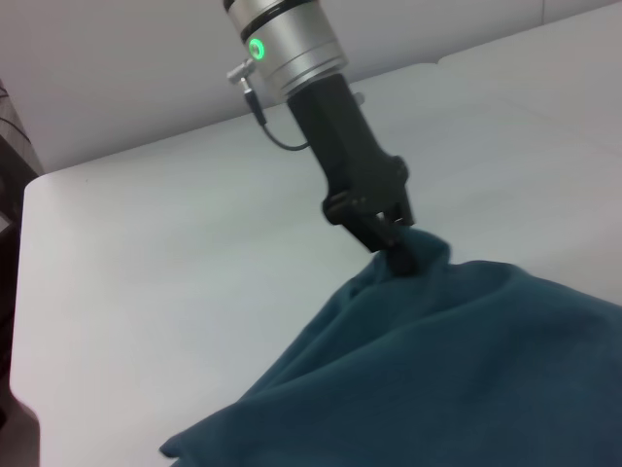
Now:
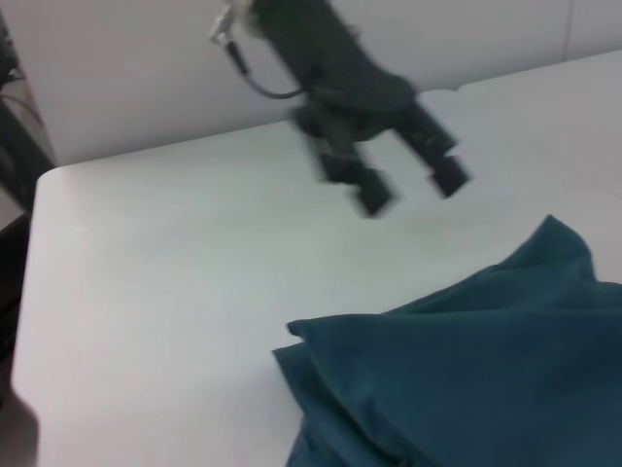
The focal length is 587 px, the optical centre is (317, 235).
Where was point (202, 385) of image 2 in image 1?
[202, 374]
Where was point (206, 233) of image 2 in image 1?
[196, 226]
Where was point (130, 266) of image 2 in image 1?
[121, 265]
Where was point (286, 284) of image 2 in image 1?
[279, 268]
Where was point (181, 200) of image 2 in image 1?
[168, 197]
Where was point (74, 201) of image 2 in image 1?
[61, 208]
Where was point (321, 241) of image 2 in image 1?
[312, 223]
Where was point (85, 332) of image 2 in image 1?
[80, 333]
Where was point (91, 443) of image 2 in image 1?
[93, 441]
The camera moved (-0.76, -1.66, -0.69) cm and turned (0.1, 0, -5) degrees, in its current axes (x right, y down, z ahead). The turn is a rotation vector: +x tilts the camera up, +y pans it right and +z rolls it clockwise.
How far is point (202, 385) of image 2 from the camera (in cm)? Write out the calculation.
Match in image 1: (202, 374)
Lens distortion: small
Without the rotation = (202, 374) rotated by (-0.1, 0, 5) degrees = (190, 365)
Parallax in y = 365 − 385 = -20 px
Pixels from centre = 365 − 235 = 130 px
Depth = (focal length × move down − pixels from centre × move ahead) ÷ parallax = (587 × (-1.66) − 130 × (-0.69)) ÷ (-20) = (-974.42 − (-89.7)) ÷ (-20) = -884.72 ÷ (-20) = 44.2 cm
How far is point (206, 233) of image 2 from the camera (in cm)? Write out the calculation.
Match in image 1: (196, 226)
Lens distortion: small
Without the rotation = (196, 226) rotated by (-0.1, 0, 5) degrees = (197, 217)
Parallax in y = 217 − 233 = -16 px
Pixels from centre = 217 − 235 = -18 px
Depth = (focal length × move down − pixels from centre × move ahead) ÷ parallax = (587 × (-1.66) − (-18) × (-0.69)) ÷ (-16) = (-974.42 − 12.42) ÷ (-16) = -986.84 ÷ (-16) = 61.7 cm
